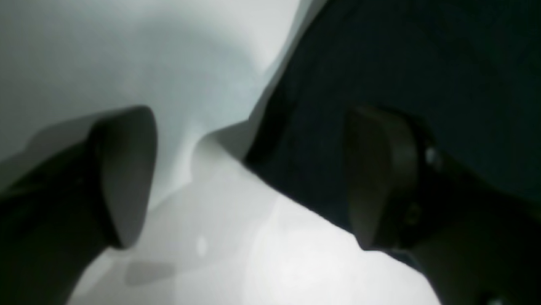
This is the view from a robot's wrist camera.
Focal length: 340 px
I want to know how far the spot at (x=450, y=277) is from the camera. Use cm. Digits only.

7.5

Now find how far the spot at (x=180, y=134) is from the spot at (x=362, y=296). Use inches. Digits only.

4.6

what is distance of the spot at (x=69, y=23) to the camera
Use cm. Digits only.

10.6

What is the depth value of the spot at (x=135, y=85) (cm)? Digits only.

11.7

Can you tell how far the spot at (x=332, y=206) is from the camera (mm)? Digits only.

157

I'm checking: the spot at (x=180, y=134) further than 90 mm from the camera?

yes

